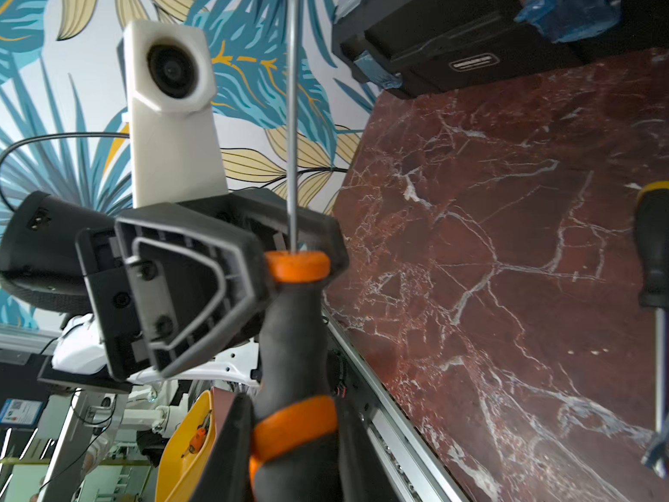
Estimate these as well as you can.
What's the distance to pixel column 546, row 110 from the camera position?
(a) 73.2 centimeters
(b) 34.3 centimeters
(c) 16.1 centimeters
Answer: (b)
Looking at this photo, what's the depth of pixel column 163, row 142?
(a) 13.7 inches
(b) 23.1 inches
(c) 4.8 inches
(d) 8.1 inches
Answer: (c)
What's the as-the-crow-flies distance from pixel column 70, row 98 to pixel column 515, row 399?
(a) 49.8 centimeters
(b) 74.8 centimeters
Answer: (b)
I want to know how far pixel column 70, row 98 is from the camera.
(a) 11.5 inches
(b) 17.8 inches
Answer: (b)
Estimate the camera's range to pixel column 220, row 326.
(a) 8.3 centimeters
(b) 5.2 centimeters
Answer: (a)
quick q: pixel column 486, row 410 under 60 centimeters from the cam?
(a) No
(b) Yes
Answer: (b)
